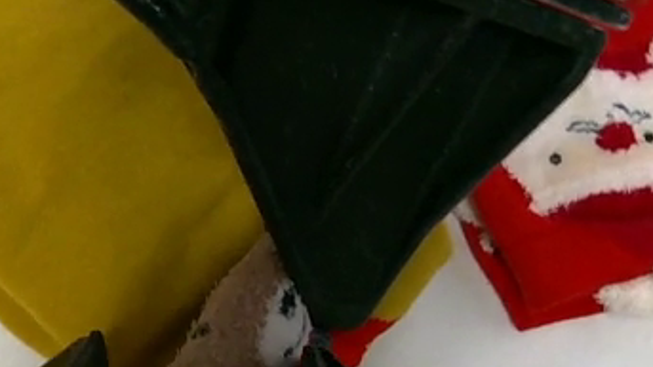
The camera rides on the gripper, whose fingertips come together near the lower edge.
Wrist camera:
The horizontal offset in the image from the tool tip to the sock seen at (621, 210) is 109 mm right.
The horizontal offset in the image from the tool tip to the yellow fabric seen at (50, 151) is 36 mm left.
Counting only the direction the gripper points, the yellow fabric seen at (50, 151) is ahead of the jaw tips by 47 mm.
